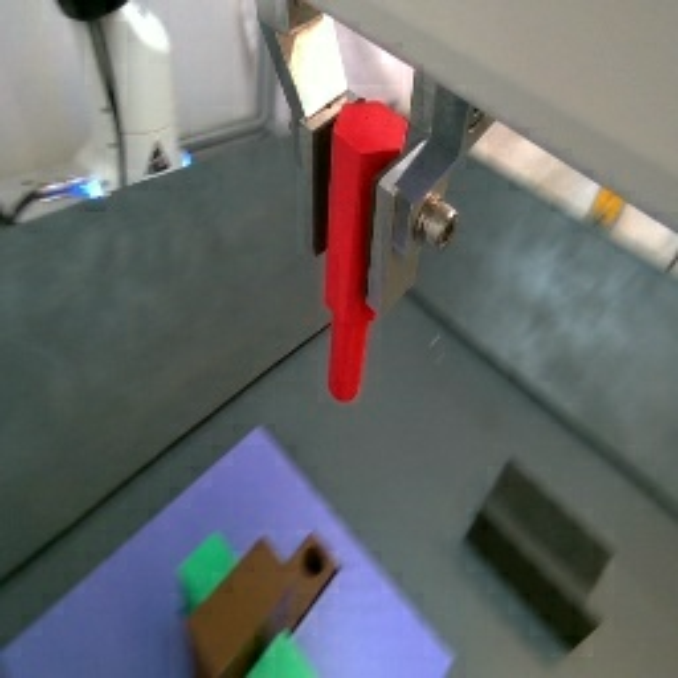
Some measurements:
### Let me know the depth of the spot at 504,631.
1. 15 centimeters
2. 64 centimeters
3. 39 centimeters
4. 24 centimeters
3. 39 centimeters

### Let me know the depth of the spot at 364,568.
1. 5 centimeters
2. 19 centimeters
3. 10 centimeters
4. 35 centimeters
4. 35 centimeters

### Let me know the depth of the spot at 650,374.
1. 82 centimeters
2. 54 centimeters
2. 54 centimeters

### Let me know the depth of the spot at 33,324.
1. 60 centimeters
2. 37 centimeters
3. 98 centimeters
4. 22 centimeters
2. 37 centimeters

